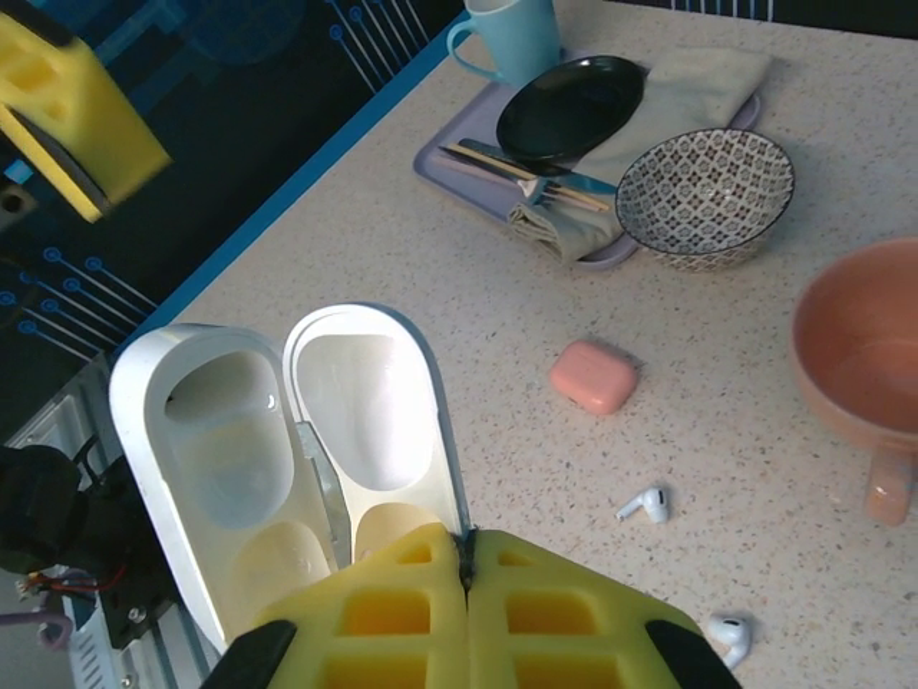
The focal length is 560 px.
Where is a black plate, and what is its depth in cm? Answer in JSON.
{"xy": [571, 104], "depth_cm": 56.4}
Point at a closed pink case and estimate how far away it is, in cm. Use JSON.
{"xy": [594, 376], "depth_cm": 40.0}
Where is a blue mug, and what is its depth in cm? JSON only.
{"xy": [502, 36], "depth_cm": 57.2}
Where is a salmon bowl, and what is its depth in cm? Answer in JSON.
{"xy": [861, 345], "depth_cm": 34.1}
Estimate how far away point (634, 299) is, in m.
0.441
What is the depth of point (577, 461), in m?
0.395
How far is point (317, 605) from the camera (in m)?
0.065
